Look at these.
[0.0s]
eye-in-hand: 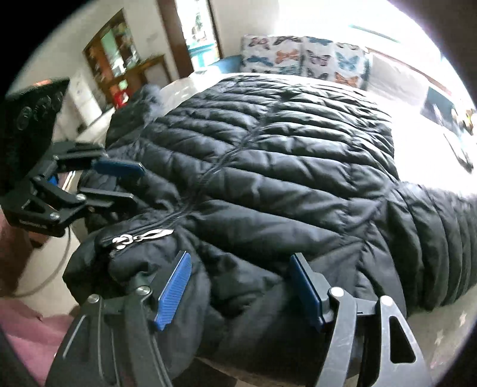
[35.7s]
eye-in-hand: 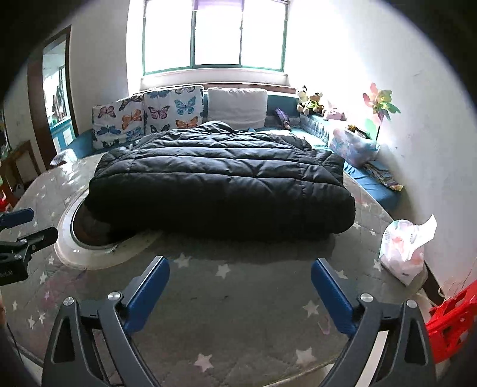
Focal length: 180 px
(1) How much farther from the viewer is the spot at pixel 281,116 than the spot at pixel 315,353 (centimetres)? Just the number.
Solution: 142.1
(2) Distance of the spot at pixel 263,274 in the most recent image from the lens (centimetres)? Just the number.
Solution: 21.6
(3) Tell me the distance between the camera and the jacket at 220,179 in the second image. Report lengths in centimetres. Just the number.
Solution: 22.3
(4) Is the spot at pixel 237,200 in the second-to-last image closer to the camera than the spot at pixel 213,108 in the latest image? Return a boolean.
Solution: True
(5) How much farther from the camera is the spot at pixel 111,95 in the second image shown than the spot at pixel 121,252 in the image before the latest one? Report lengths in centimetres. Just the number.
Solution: 105.1
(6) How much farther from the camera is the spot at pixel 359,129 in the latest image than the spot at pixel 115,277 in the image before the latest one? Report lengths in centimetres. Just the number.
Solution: 92.3
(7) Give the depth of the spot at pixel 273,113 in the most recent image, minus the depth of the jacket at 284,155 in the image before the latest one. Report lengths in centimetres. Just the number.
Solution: 144.2
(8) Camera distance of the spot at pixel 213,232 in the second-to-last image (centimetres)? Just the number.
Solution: 13.8
